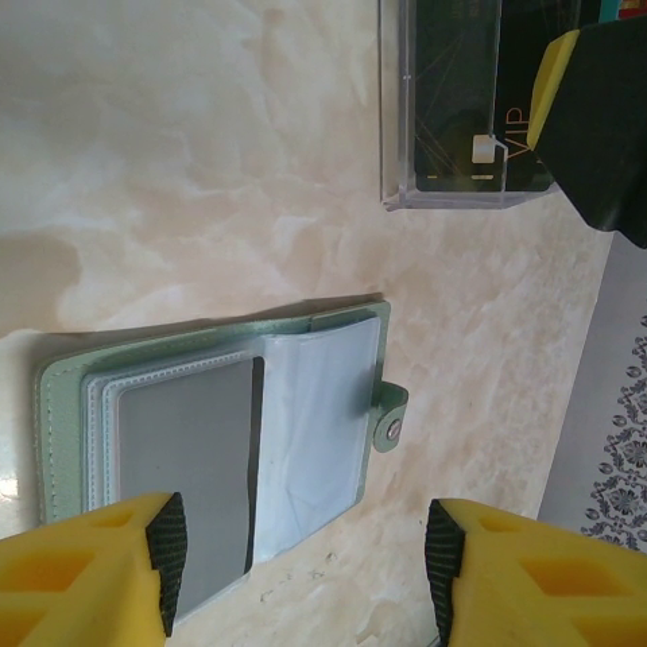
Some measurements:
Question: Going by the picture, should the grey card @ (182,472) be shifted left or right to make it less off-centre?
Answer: right

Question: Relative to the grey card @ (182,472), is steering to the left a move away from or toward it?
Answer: toward

